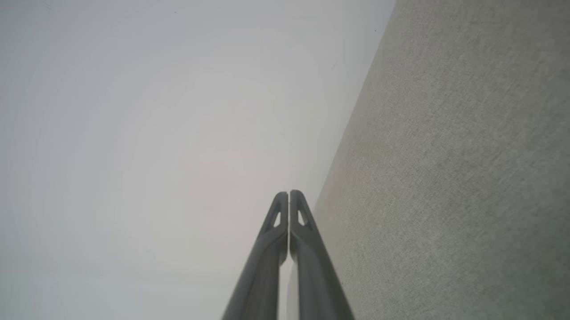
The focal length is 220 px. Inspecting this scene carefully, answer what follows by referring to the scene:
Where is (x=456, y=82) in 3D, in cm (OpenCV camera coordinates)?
(13.3, -6.1, 16.7)

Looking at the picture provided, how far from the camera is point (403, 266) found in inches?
7.63

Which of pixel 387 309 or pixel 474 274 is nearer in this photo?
pixel 474 274

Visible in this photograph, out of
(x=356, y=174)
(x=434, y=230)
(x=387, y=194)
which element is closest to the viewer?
(x=434, y=230)

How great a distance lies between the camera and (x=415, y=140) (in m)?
0.204

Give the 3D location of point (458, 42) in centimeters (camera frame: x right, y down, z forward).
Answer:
(14.0, -9.6, 17.0)

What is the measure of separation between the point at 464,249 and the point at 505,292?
3.1 cm

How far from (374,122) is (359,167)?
0.067 m

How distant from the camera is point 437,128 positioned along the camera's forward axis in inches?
7.03

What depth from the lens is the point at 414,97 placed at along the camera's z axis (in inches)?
8.48

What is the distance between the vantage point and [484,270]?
129 mm

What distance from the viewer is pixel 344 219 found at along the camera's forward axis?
0.331 m

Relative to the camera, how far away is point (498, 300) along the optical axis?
118 millimetres

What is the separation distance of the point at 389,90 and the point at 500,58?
13.7cm

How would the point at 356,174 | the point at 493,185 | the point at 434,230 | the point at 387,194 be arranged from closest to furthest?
the point at 493,185
the point at 434,230
the point at 387,194
the point at 356,174

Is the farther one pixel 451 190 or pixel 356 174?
pixel 356 174

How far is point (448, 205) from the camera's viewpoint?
15.8 cm

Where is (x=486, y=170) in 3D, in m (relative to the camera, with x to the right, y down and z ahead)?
(0.127, 0.006, 0.134)

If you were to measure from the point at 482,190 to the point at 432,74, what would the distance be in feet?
0.372

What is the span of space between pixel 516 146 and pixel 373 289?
0.188m

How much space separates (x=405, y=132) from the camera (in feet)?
0.724

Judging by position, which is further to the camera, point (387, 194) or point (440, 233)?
point (387, 194)

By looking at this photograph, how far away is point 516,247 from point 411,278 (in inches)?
3.52
